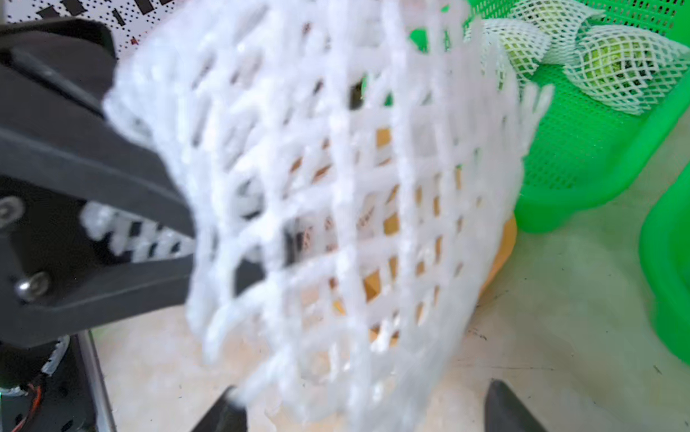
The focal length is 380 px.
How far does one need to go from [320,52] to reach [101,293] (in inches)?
3.25

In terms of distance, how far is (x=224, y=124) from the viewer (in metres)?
0.061

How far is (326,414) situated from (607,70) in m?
0.473

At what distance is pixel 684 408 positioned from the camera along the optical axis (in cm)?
26.9

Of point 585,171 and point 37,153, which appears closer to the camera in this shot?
point 37,153

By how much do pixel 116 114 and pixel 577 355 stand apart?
1.135ft

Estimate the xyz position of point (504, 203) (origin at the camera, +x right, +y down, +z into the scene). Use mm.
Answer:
(36, -3, 84)

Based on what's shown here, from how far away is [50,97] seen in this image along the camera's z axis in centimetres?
8.3

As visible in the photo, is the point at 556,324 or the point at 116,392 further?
the point at 116,392

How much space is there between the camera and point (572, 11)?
43.4 cm

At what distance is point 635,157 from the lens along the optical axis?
0.907ft

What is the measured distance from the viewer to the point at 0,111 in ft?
0.251

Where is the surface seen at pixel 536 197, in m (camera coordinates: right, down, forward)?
(0.144, -0.013, 0.278)

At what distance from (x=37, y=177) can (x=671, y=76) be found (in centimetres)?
50.6

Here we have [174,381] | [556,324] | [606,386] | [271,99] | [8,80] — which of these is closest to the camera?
[271,99]

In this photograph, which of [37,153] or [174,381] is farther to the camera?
[174,381]

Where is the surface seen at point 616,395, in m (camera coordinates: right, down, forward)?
(0.204, 0.125, 0.282)

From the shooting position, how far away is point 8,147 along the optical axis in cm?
7.6

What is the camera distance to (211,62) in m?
0.061

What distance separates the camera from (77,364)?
379mm

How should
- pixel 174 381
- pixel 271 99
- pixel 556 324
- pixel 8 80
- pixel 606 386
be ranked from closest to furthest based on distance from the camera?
pixel 271 99 < pixel 8 80 < pixel 606 386 < pixel 556 324 < pixel 174 381

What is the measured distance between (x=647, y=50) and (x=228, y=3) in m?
0.477

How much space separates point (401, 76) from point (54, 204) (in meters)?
0.088
